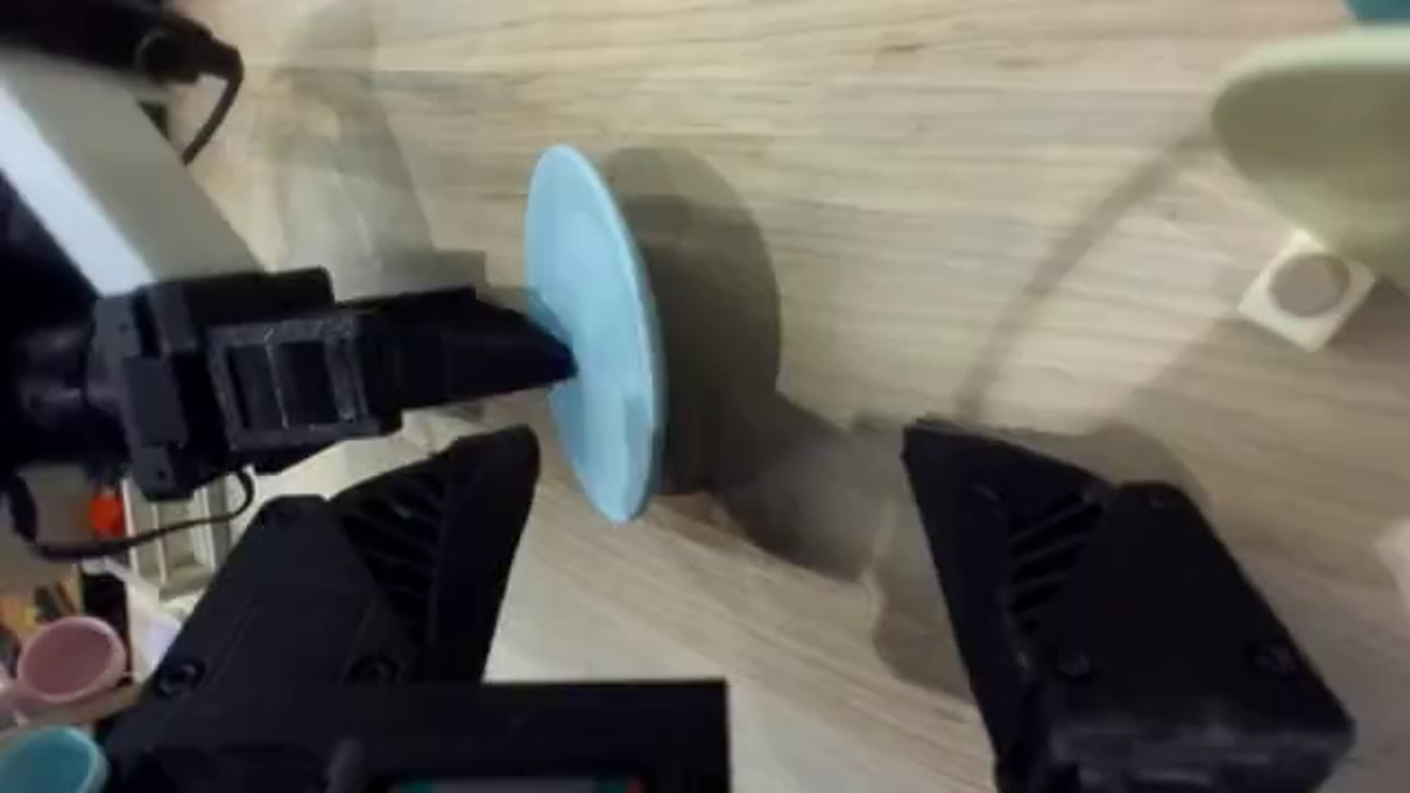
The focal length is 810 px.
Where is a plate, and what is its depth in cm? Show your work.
Pixel: (595, 331)
Edge pixels: (553, 146), (640, 513)
Size in the image = √((640 − 553)² + (513 − 146)²) = 377 px
True size ≈ 10.9 cm
Distance = focal length × true size ÷ size in the image = 810 × 10.9 ÷ 377 = 23.4 cm
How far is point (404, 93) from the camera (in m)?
0.338
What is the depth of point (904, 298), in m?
0.211
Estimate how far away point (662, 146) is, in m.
0.256
